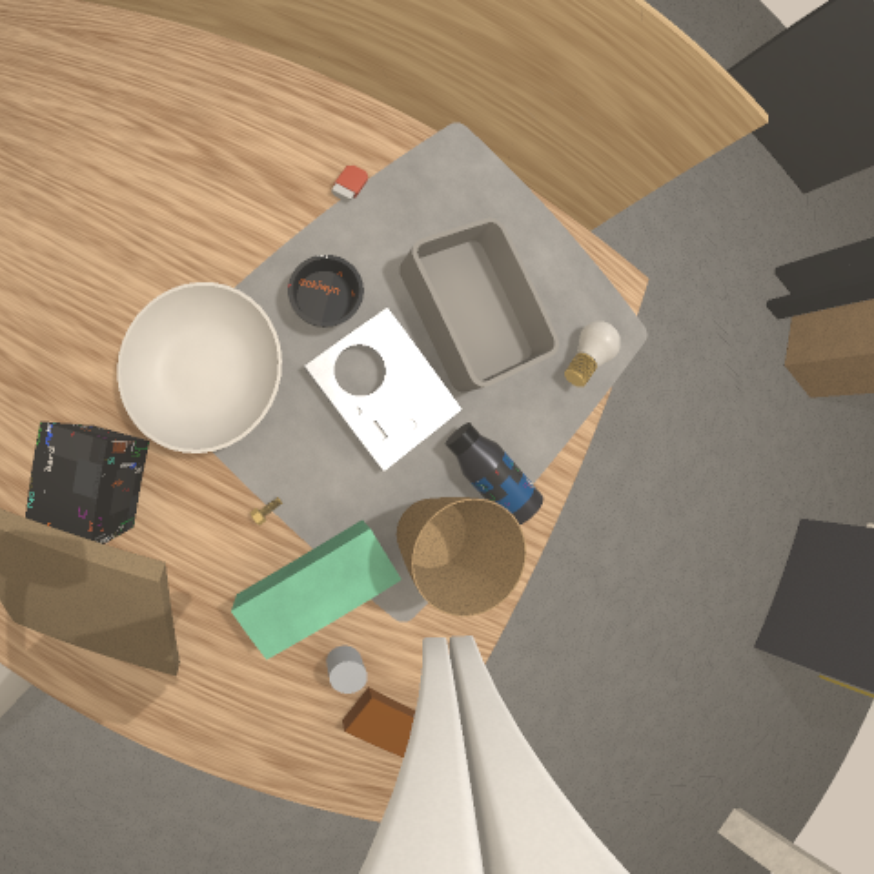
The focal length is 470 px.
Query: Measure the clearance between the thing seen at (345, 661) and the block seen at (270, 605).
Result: 0.042 m
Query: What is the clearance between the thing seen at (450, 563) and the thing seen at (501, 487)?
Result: 0.020 m
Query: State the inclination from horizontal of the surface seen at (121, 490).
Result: 90 degrees
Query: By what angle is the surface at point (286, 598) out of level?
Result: 0 degrees
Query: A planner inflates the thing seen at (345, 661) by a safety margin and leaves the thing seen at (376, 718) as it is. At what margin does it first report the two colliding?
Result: 0.021 m
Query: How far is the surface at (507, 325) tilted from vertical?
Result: 89 degrees
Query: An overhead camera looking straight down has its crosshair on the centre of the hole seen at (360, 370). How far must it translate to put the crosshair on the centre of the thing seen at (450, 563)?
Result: 0.162 m
